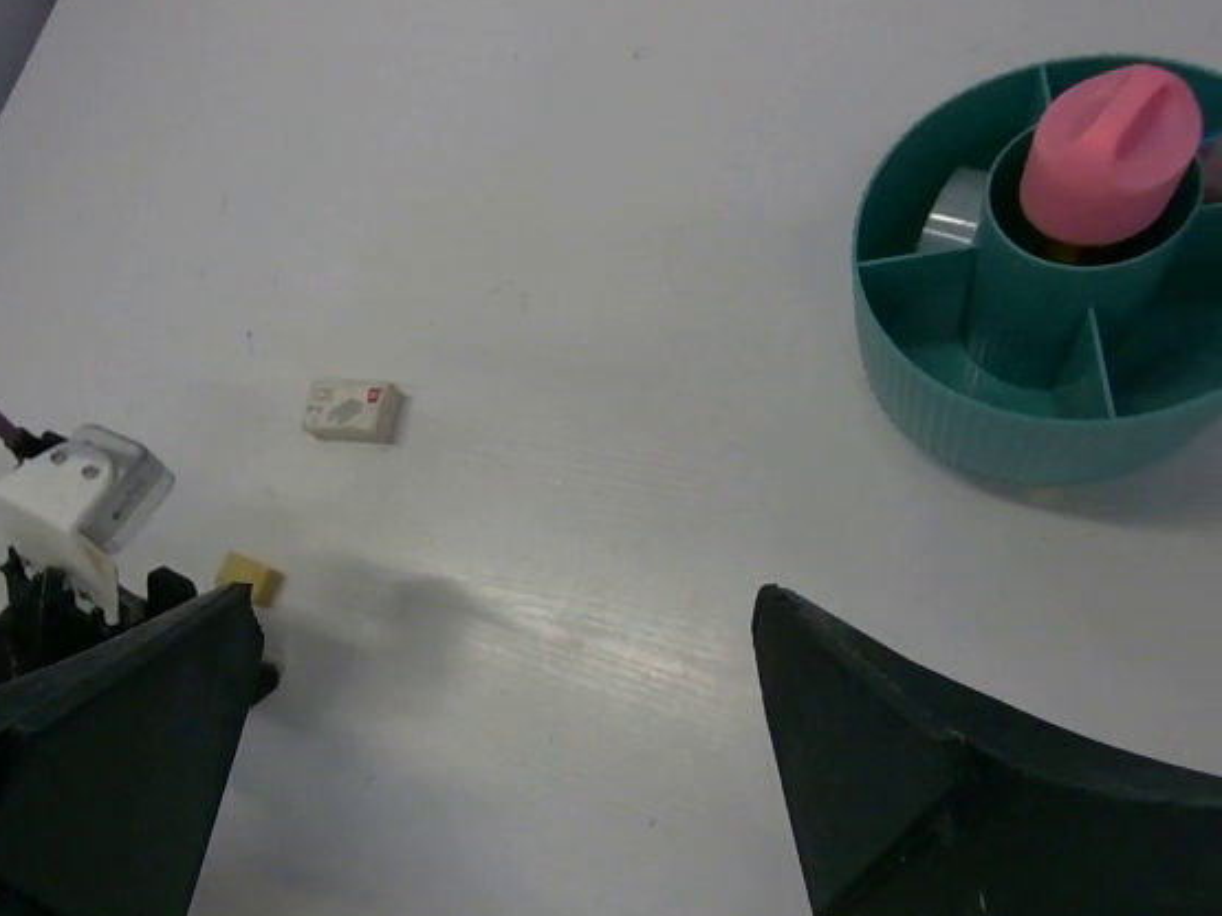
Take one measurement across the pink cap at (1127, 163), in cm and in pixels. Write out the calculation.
Physical span ≈ 4.3 cm
Edge pixels: (1042, 116), (1175, 190)
Span in the image = √((1175 - 1042)² + (190 - 116)²) = 152 px
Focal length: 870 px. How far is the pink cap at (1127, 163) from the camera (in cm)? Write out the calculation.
Distance = focal length × physical span / span in the image = 870 × 4.3 / 152 = 24.6 cm
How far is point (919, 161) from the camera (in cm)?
34.8
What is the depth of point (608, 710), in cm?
40.0
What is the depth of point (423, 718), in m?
0.43
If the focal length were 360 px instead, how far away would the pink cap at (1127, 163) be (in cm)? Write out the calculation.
Distance = focal length × physical span / span in the image = 360 × 4.3 / 152 = 10.2 cm
